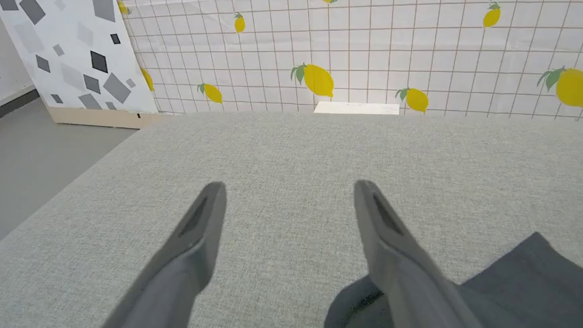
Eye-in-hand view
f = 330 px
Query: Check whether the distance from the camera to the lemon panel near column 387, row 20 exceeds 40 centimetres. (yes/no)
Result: yes
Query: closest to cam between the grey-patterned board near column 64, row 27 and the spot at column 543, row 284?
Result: the spot at column 543, row 284
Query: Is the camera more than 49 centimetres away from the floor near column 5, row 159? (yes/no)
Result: yes
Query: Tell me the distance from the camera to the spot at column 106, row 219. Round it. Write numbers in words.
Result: twenty-eight centimetres
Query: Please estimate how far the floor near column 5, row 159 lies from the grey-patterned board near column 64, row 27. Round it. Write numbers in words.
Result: fifty-seven centimetres
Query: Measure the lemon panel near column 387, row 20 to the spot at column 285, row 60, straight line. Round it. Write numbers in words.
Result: twenty-eight centimetres
